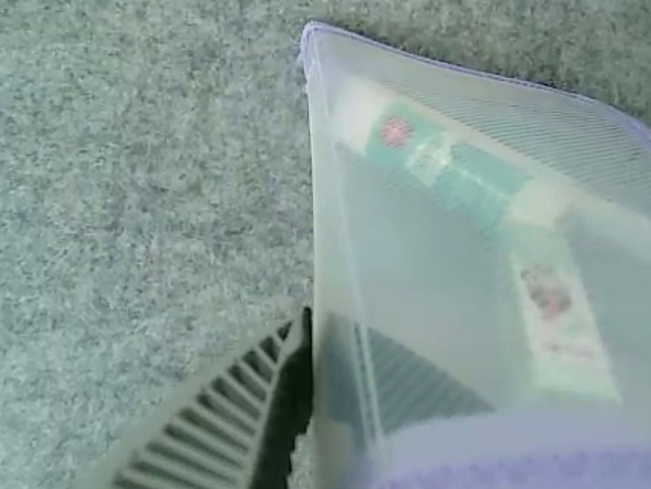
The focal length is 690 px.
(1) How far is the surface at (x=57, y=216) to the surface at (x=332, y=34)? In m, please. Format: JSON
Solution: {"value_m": 0.121}
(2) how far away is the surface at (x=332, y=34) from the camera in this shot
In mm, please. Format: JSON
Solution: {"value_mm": 257}
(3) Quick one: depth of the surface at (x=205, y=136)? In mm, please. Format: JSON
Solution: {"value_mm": 259}
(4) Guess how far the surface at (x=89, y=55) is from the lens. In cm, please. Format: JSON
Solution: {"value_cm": 25.5}
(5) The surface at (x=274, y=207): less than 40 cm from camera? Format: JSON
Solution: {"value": true}
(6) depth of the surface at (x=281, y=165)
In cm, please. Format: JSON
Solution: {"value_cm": 26.1}
